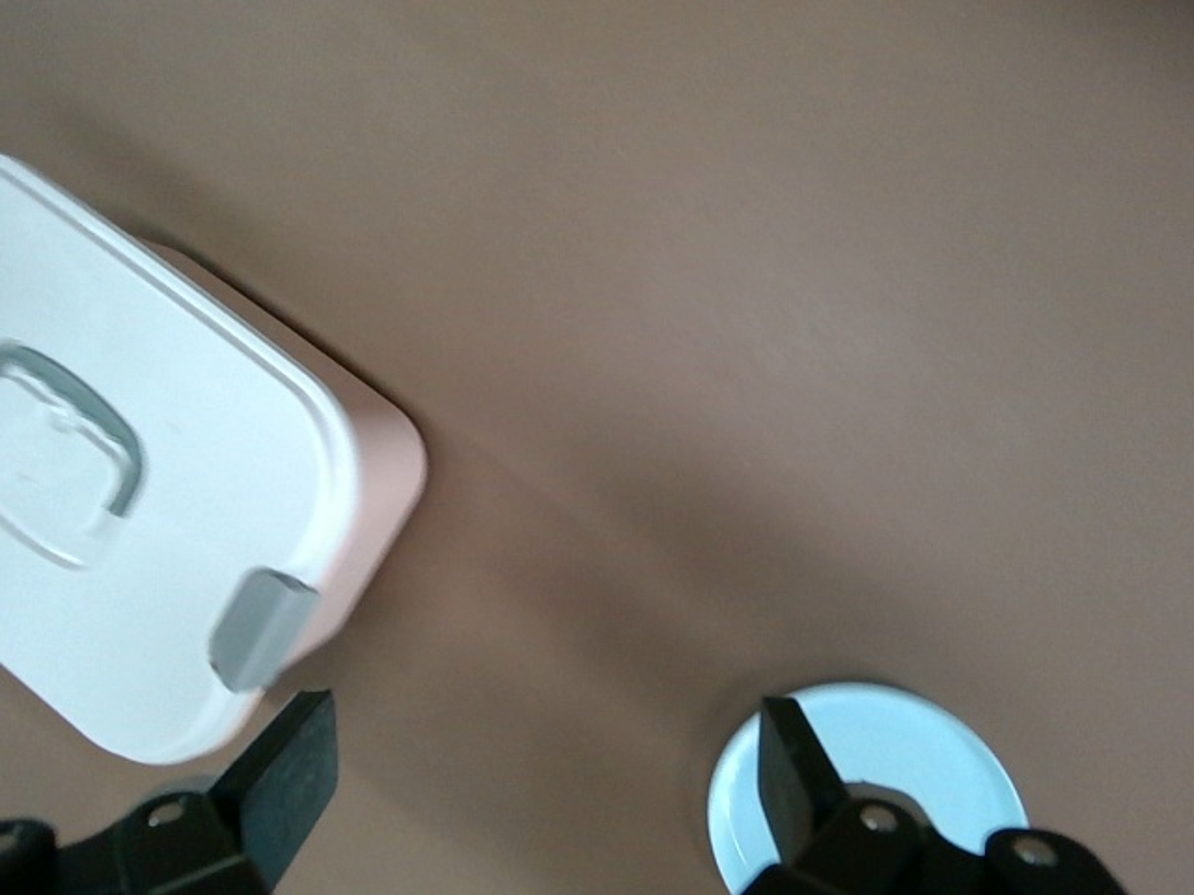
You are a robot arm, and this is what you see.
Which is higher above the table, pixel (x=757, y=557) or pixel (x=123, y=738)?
pixel (x=123, y=738)
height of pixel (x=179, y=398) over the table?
6.1 inches
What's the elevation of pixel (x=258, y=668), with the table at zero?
6.1 inches
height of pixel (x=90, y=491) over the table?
6.1 inches
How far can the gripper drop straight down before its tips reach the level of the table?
12.1 inches
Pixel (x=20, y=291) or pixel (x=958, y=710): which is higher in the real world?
pixel (x=20, y=291)
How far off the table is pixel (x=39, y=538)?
6.1 inches
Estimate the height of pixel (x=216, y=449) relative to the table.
6.1 inches
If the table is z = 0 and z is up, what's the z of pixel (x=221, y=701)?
6.1 inches
